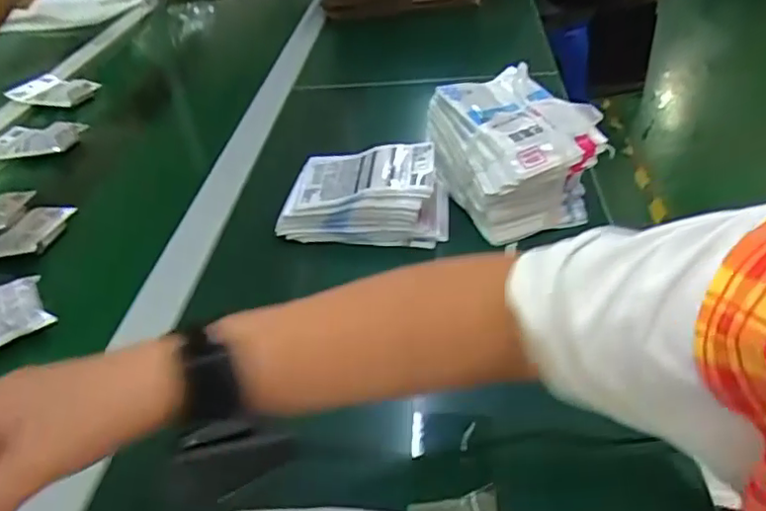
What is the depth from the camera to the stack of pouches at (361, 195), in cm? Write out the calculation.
Edge pixels: (276, 222), (448, 221)
Physical size parallel to the image plane ≈ 18.2 cm
Size in the image = √((448 − 276)² + (222 − 221)²) = 172 px
Focal length ≈ 610 px
Depth = focal length × physical size / size in the image = 610 × 18.2 / 172 = 64.5 cm
